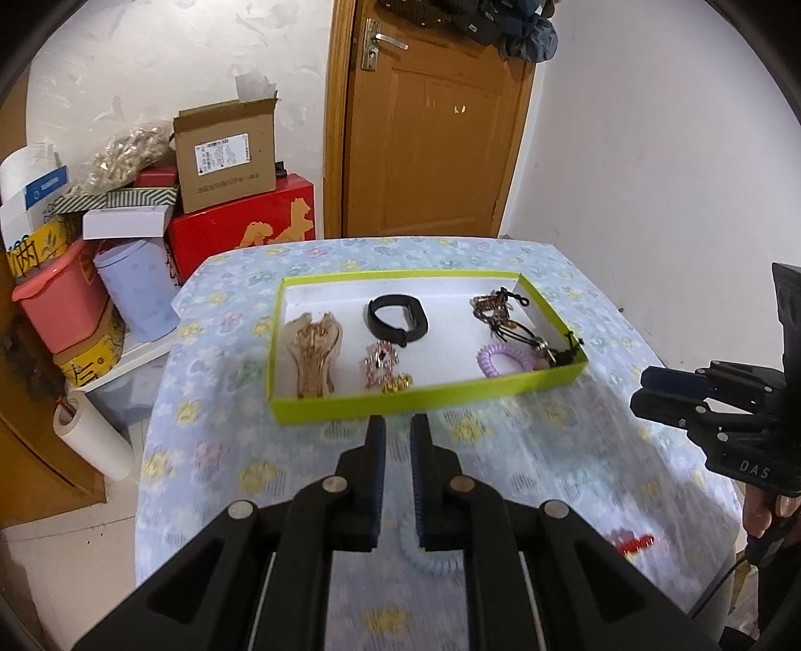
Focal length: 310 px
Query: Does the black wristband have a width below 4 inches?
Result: Yes
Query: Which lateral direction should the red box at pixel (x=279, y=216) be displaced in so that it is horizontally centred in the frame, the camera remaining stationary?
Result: Right
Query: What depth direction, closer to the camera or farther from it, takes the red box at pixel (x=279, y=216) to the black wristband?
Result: Closer
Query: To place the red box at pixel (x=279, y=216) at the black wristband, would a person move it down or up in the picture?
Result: Down
